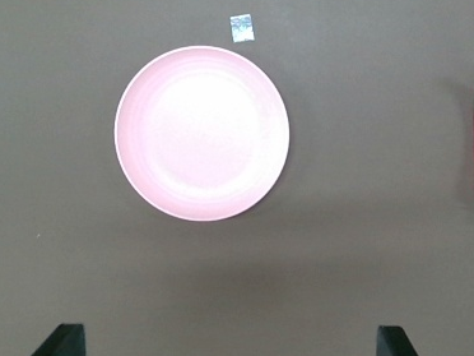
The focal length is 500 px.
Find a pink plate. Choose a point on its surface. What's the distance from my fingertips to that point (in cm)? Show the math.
Where the fingertips would meet: pixel (232, 336), depth ≈ 16.4 cm
Pink plate: pixel (201, 118), depth ≈ 57.3 cm
Ahead = object depth − fingertip depth = 57.3 − 16.4 = 40.9 cm
Right of the fingertips ≈ -6.1 cm
Down from the fingertips ≈ -9.9 cm
Straight-line distance = √(ahead² + right² + down²) = √(40.9² + (-6.1)² + (-9.9)²) = 42.5 cm
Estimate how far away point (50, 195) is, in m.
0.593
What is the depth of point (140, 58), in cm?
57.6
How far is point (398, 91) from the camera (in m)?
0.573
